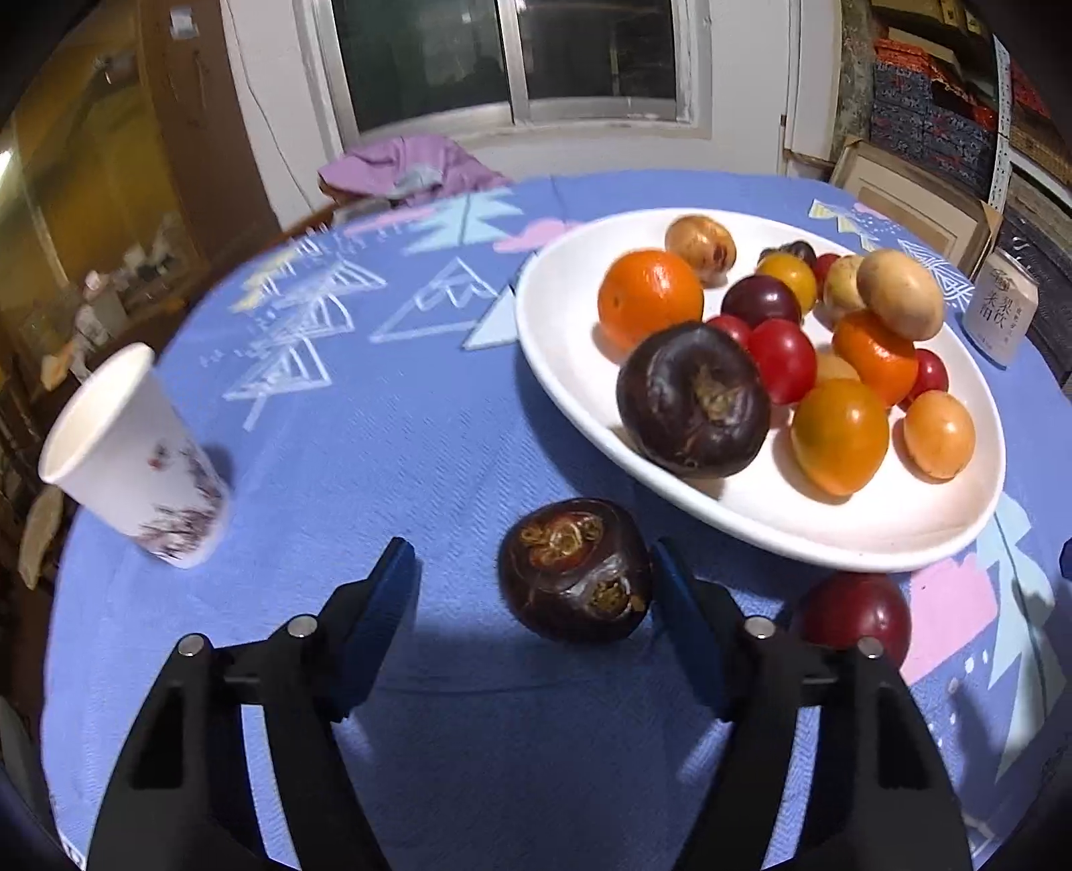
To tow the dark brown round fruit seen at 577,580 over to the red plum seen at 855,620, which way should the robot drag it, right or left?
Right.

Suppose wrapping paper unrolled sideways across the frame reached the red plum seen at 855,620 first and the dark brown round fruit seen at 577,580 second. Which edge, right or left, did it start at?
Right.

